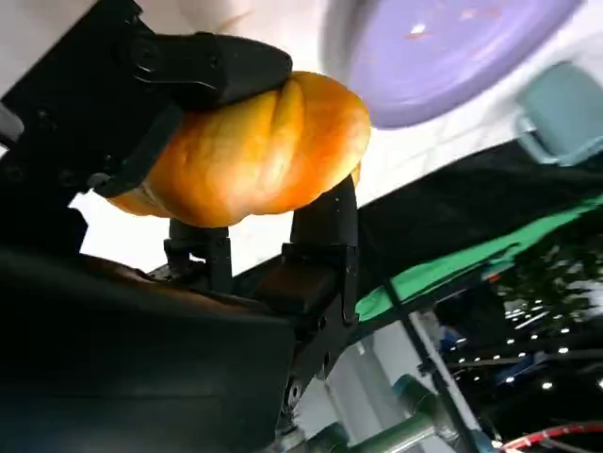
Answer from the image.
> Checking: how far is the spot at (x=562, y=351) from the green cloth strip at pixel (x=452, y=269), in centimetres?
569.0 cm
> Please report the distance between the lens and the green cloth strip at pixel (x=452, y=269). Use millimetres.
918 mm
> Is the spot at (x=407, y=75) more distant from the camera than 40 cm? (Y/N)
N
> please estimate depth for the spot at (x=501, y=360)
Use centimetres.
582.0 cm
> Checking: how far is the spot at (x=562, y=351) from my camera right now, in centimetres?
522.3 cm
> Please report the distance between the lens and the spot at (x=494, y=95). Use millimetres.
399 mm
